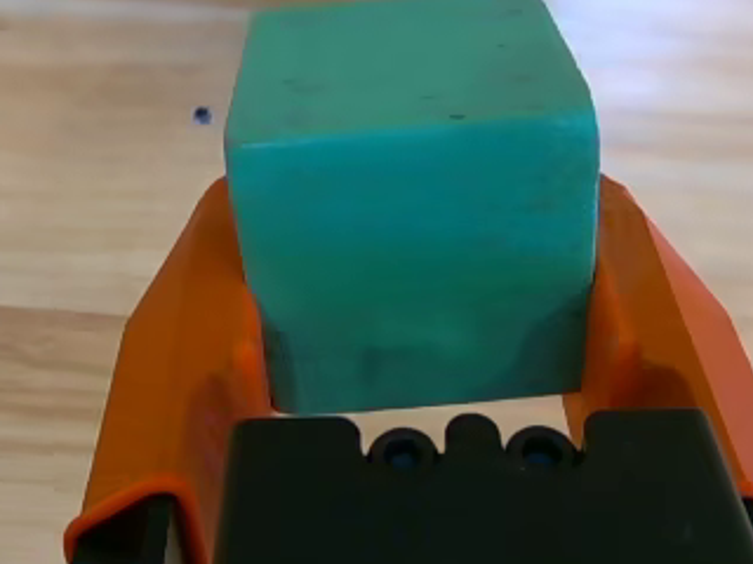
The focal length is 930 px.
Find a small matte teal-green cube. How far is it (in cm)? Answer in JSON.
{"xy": [415, 153], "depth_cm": 10.7}
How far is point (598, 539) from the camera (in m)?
0.07
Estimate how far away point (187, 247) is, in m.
0.12
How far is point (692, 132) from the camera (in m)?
0.19
